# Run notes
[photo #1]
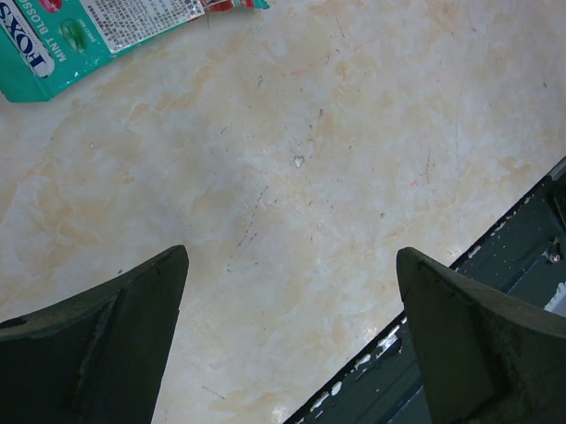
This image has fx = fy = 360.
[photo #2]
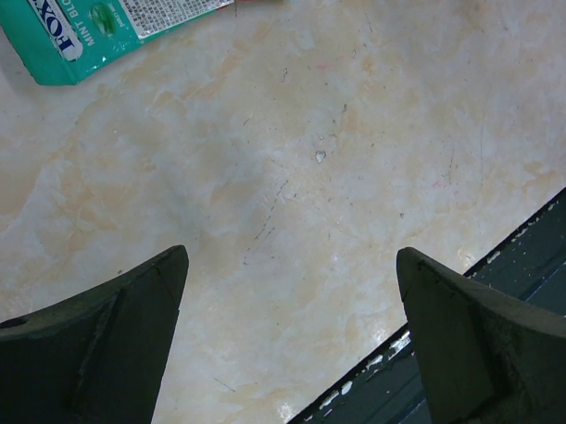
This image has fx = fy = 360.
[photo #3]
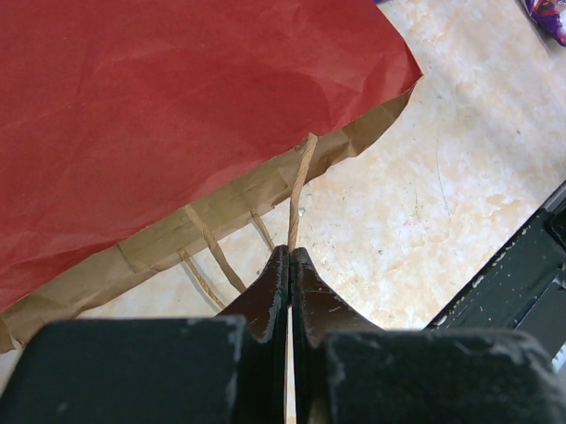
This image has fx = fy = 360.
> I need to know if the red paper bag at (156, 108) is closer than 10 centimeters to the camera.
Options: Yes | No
No
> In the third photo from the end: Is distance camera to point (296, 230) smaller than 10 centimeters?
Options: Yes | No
No
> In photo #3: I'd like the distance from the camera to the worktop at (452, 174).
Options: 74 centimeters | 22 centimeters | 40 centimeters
40 centimeters
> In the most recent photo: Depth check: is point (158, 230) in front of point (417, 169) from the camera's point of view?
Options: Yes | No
Yes
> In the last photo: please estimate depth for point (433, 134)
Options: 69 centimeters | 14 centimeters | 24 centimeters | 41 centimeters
41 centimeters
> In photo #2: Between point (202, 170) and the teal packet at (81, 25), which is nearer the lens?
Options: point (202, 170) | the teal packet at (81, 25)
the teal packet at (81, 25)
